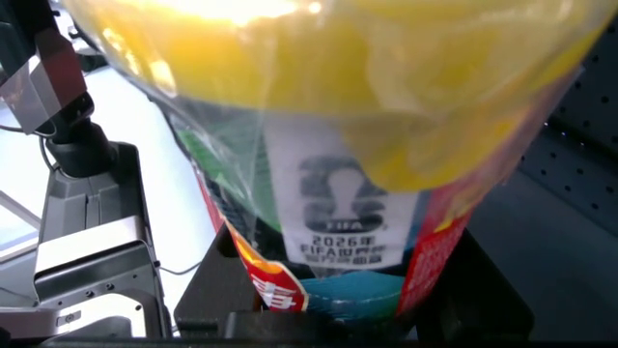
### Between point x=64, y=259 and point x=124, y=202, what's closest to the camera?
Point x=64, y=259

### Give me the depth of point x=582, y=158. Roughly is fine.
~28 centimetres

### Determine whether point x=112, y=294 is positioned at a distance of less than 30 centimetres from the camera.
No

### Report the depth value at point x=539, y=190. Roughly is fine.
~32 centimetres

